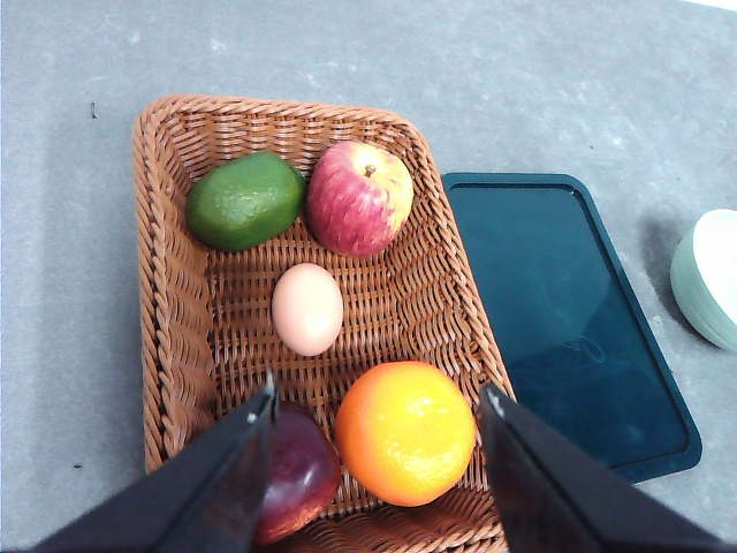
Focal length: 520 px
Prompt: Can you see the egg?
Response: yes

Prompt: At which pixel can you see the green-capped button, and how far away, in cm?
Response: I'd need a view that shows the green-capped button, and this one doesn't.

